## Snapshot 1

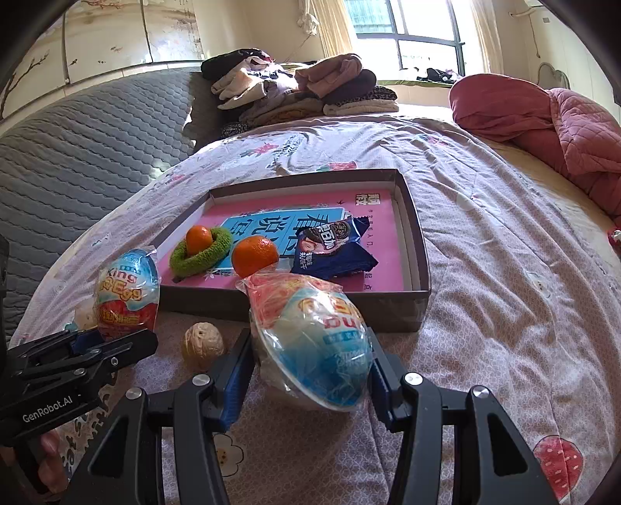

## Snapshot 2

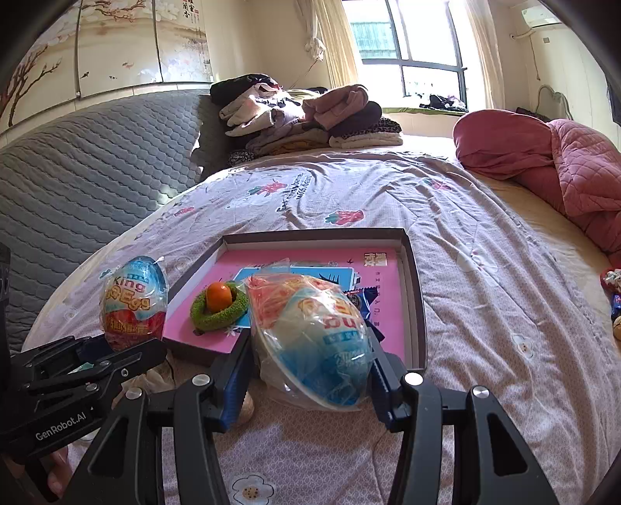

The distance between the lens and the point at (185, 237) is 48.1 centimetres.
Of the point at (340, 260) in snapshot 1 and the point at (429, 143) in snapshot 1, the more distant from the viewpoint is the point at (429, 143) in snapshot 1.
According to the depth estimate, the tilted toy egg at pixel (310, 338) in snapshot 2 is 8.2 centimetres from the camera.
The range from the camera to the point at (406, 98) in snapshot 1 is 194.3 centimetres.
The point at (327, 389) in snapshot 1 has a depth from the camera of 7.9 centimetres.
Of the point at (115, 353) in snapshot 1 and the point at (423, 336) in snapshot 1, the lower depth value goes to the point at (115, 353) in snapshot 1.
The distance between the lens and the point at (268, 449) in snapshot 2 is 13.9 centimetres.
